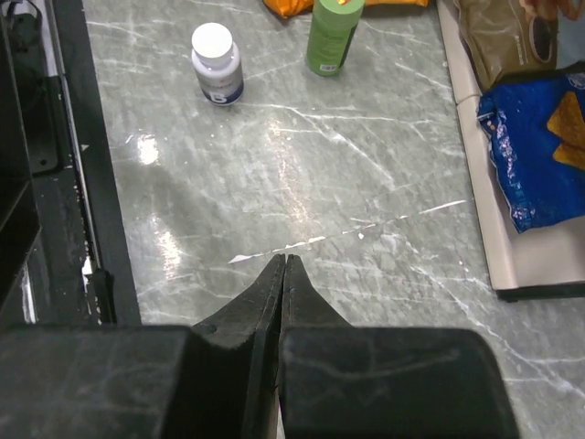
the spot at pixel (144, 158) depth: 41 centimeters
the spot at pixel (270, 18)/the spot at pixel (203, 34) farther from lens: The spot at pixel (270, 18)
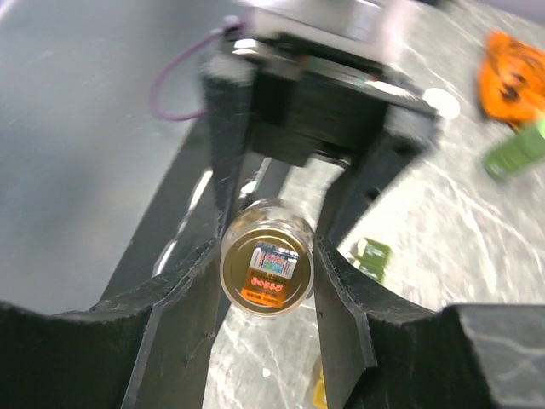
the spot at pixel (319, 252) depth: 12 centimeters
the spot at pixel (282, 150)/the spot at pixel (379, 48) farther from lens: The spot at pixel (282, 150)
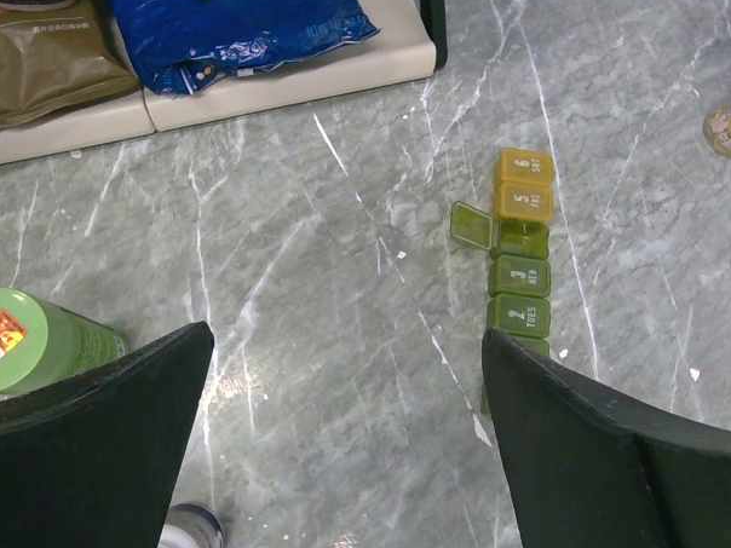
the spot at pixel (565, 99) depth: 42 centimeters
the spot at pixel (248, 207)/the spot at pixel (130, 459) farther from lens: The spot at pixel (248, 207)
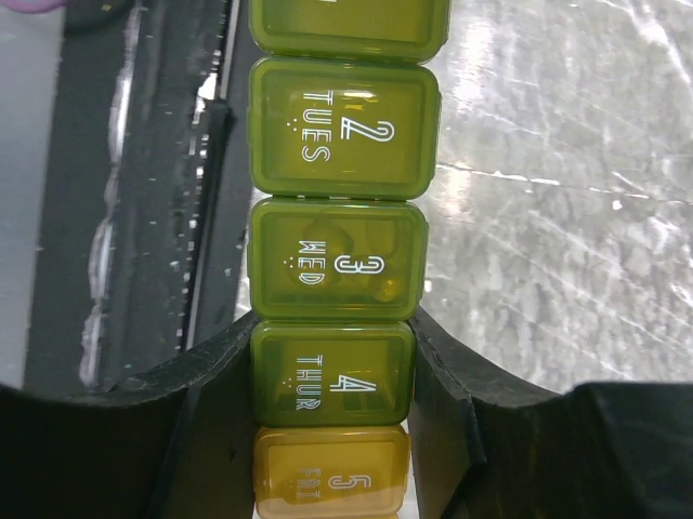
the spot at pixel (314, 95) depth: 9 centimeters
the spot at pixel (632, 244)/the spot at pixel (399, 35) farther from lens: The spot at pixel (632, 244)
